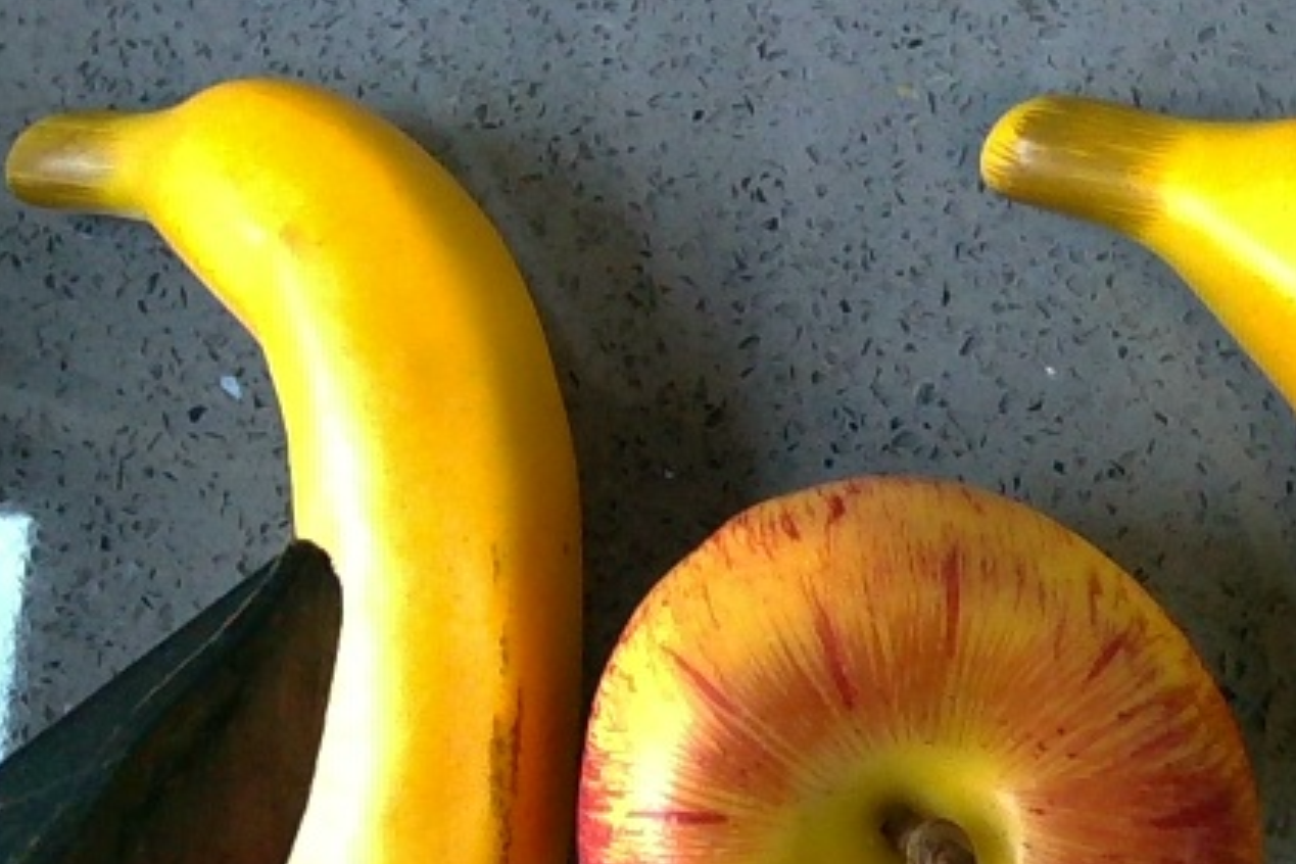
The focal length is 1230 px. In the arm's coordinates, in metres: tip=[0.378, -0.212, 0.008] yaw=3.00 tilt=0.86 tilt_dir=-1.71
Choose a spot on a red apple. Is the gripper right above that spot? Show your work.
Red apple: at (920, 770)
Where the gripper would land: (799, 609)
Offset right in the image ≈ 0.012 m
Offset up in the image ≈ -0.014 m
Image right, in the arm's axes = (cos(yaw), sin(yaw)) = (cos(3.00), sin(3.00)) = (-0.990, 0.141)
Image up, in the arm's axes = (-sin(yaw), cos(yaw)) = (-0.141, -0.990)
Move = offset right × image right + offset up × image up = 0.012 × (-0.990, 0.141) + (-0.014) × (-0.141, -0.990) = (-0.010, 0.016) m
Target = tip + move = (0.378, -0.212) + (-0.010, 0.016) = (0.368, -0.196) m
Distance to move = √((-0.010)² + 0.016²) = 0.019 m
Lined up (within 0.02 m)? 0.019 < 0.02, so yes
